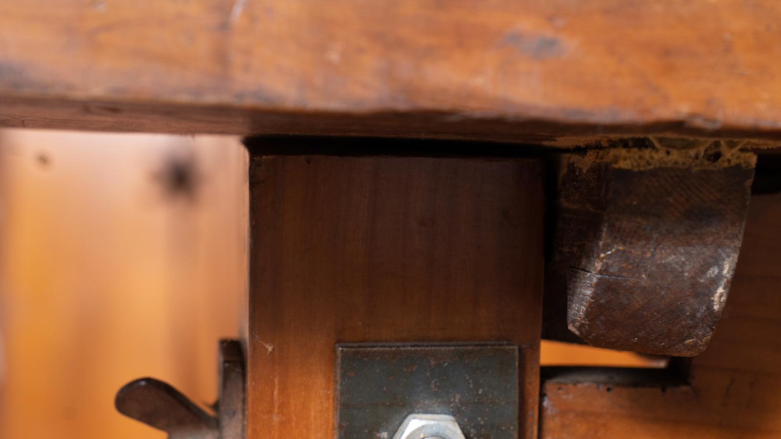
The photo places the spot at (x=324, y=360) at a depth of 31.8 cm.
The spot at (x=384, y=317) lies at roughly 31.8 cm from the camera.
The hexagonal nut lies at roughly 31.3 cm from the camera.
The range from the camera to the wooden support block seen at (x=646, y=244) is 29.0 cm.
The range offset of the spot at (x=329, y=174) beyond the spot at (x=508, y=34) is 5.4 cm.
